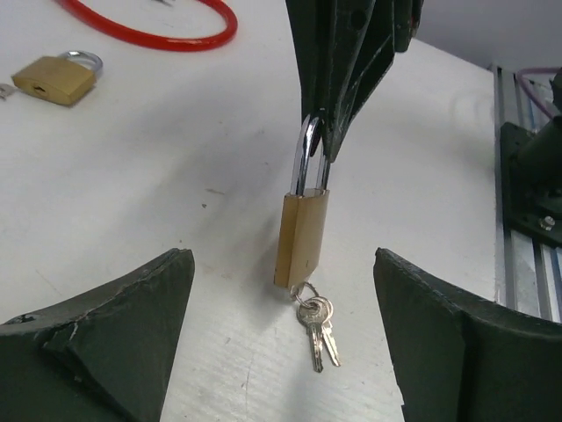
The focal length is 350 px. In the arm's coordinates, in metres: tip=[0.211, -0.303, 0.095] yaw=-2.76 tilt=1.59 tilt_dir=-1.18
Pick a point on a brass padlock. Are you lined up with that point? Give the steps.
Brass padlock: at (301, 237)
Where the gripper would land if lowered vertically: (253, 328)
Gap right in the image ~ 0.016 m
Gap up in the image ~ 0.031 m
Image right, in the arm's axes = (cos(yaw), sin(yaw)) = (cos(-2.76), sin(-2.76)) = (-0.928, -0.372)
Image up, in the arm's axes = (-sin(yaw), cos(yaw)) = (0.372, -0.928)
Move = gap right * image right + gap up * image up = 0.016 * (-0.928, -0.372) + 0.031 * (0.372, -0.928) = (-0.003, -0.035) m
New position = tip + move = (0.211, -0.303) + (-0.003, -0.035) = (0.208, -0.338) m
Length of the move = sqrt((-0.003)**2 + (-0.035)**2) = 0.035 m
Lined up (within 0.02 m)? 0.035 >= 0.02, so no
